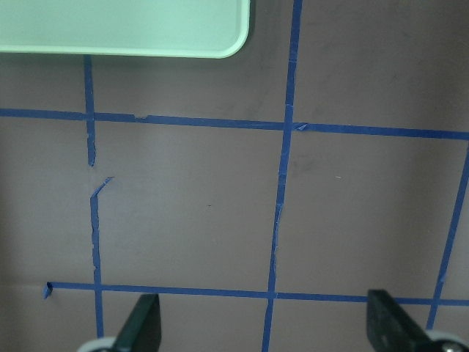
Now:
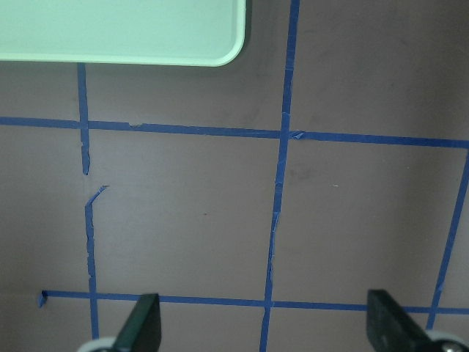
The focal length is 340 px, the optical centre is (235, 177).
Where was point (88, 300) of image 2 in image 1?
[93, 291]
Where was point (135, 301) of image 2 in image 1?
[137, 296]
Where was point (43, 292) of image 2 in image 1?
[48, 283]
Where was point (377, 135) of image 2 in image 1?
[380, 127]
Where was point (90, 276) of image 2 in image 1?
[95, 268]
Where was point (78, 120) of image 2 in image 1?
[84, 112]
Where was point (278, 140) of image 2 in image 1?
[281, 132]
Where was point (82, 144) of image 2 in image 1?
[88, 135]
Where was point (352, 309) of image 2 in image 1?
[355, 300]
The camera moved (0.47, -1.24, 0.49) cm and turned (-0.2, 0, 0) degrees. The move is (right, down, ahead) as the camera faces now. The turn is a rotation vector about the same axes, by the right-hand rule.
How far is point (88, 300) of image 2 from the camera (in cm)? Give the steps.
Match in image 1: (93, 291)
Lens distortion: small
Corrected for the turn = (93, 291) rotated by (0.2, 0, 0) degrees = (93, 290)
Parallax in y = 290 - 300 = -10 px
Pixels from centre = 290 - 177 = 113 px
Depth = (focal length × move down - pixels from centre × move ahead) / parallax = (340 × (-1.24) - 113 × 0.49) / (-10) = (-421.6 - 55.37) / (-10) = -476.97 / (-10) = 47.7 cm
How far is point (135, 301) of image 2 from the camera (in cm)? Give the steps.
Match in image 1: (137, 296)
Lens distortion: small
Corrected for the turn = (137, 296) rotated by (0.2, 0, 0) degrees = (137, 295)
Parallax in y = 295 - 301 = -6 px, too small to triangulate
Depth by eye ≈ 47.8 cm
